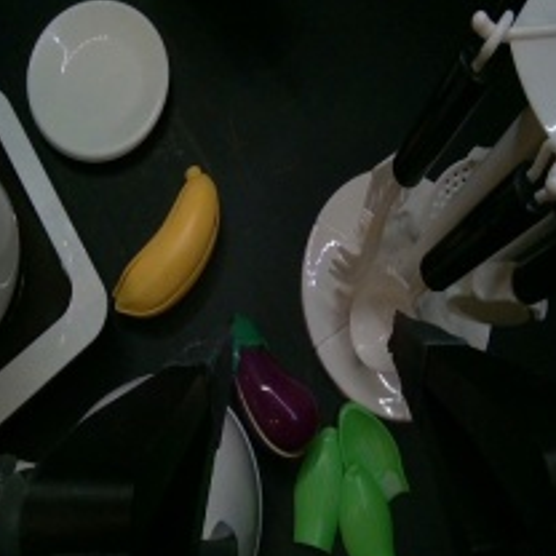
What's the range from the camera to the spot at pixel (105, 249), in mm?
297mm.
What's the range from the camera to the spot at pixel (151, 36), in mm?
325mm.
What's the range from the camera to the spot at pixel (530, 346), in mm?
306mm.
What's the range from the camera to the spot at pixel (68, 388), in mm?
275mm.
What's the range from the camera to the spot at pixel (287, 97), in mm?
332mm.
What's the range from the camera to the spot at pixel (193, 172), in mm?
301mm.
